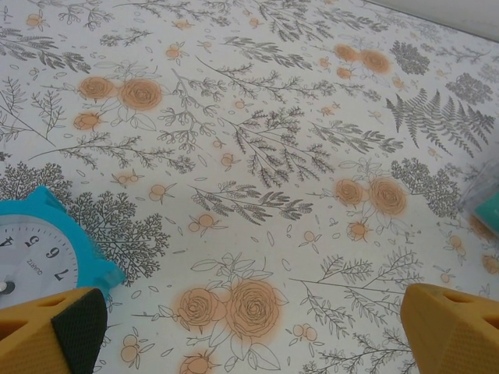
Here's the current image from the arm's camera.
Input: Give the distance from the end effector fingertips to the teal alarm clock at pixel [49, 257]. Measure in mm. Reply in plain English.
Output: Straight-line range from the fingertips to the teal alarm clock at pixel [49, 257]: 164 mm.
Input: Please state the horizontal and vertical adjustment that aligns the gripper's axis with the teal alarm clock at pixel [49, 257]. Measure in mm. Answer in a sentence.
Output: To center the teal alarm clock at pixel [49, 257] on the tool axis, the gripper moves 129 mm left and 53 mm down.
